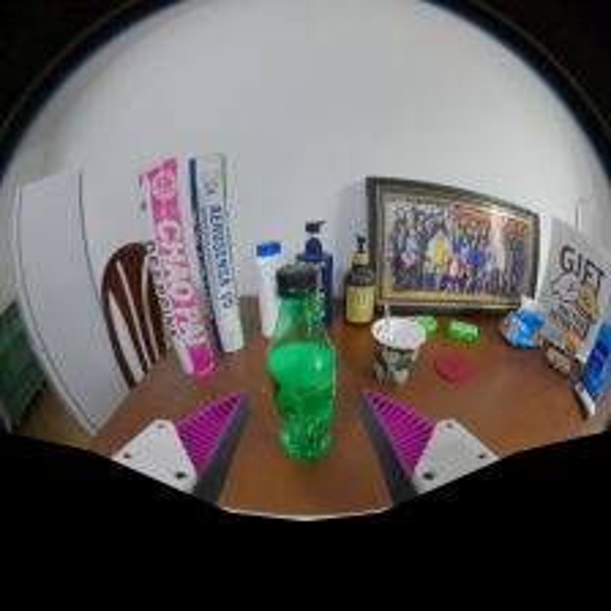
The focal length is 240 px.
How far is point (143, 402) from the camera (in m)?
0.338
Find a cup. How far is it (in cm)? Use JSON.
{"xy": [396, 353], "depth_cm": 34.1}
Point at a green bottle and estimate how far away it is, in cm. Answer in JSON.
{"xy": [301, 353], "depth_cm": 19.2}
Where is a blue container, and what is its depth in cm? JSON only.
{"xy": [315, 255], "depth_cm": 49.9}
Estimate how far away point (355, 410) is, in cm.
34.1
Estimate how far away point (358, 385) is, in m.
0.390
